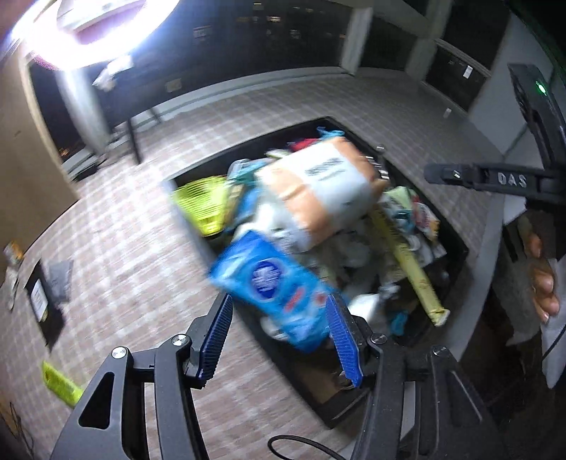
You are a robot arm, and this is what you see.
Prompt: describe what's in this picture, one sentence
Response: A bin full of mixed wrappers and packaging sits on a checked cloth, with a few loose items to the left and gripper parts reaching in from the bottom and right.

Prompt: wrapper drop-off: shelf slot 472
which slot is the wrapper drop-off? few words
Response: Shelf slot 472

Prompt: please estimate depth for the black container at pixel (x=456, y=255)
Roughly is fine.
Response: 25 cm.

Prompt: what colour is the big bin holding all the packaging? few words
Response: It's black

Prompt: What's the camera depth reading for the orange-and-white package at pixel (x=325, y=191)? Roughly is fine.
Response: 19 cm.

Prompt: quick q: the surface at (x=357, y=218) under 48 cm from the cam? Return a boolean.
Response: True

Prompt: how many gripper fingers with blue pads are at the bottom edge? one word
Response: Two

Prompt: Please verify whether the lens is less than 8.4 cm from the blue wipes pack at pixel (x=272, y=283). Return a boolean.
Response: False

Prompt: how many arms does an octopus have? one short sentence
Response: An octopus has eight arms.

